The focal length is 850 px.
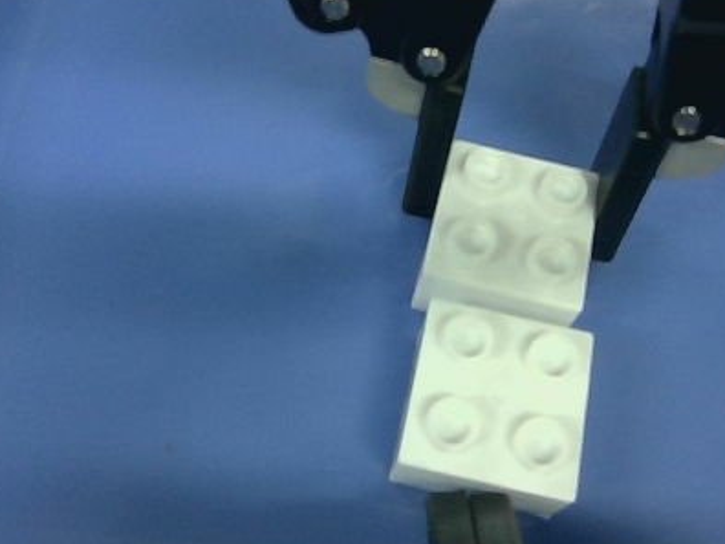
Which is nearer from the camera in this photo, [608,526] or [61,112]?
[608,526]

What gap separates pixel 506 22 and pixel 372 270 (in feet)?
0.250

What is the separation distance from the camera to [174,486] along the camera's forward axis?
165 mm

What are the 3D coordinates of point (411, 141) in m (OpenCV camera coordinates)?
(0.011, -0.030, 0.197)

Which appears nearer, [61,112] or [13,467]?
[13,467]

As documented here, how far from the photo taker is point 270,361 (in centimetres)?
17.5

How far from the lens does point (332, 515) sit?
164mm

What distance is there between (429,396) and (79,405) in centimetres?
7.0

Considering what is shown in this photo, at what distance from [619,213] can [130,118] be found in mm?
110

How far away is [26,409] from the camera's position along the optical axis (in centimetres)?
17.0

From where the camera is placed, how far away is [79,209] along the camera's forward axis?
0.186 meters

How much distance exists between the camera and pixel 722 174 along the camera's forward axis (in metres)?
0.197

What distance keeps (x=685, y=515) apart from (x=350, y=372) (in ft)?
0.237

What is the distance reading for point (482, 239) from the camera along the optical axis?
0.539ft

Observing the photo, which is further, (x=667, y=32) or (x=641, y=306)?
(x=641, y=306)

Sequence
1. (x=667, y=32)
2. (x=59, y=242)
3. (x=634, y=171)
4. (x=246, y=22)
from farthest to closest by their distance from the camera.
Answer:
(x=246, y=22) > (x=59, y=242) > (x=634, y=171) > (x=667, y=32)

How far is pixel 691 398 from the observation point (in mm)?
176

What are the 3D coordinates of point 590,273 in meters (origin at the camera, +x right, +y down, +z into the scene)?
(0.050, 0.000, 0.186)

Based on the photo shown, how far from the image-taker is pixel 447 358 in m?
0.156

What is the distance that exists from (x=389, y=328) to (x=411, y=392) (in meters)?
0.027

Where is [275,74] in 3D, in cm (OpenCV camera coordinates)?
(-2.1, -4.7, 20.2)

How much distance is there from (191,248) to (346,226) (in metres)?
0.034

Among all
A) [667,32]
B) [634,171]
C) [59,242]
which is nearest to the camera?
[667,32]
